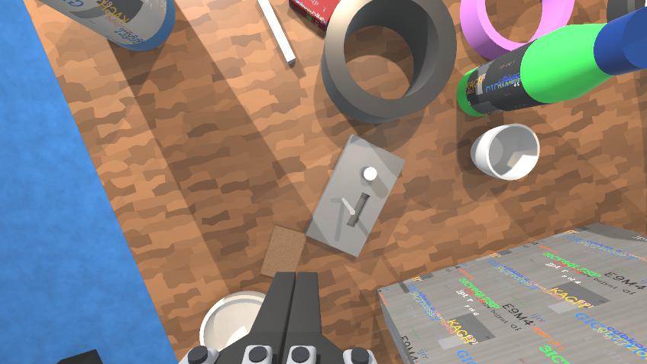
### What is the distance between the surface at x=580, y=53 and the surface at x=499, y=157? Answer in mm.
130 millimetres.

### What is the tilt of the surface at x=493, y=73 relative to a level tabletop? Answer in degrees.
90 deg.

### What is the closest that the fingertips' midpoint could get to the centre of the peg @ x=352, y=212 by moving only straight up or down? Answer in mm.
43 millimetres.

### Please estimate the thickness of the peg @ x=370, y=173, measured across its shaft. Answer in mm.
12 millimetres.

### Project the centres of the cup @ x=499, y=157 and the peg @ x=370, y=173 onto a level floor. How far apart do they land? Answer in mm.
128 millimetres.

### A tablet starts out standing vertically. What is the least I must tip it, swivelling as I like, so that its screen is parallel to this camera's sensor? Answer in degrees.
82 deg.

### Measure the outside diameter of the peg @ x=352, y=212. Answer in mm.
4 millimetres.

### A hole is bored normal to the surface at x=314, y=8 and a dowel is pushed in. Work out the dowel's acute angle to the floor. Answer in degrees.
90 deg.

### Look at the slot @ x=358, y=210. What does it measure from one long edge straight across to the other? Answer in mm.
9 millimetres.

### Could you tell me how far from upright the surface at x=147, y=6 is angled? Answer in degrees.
0 deg.

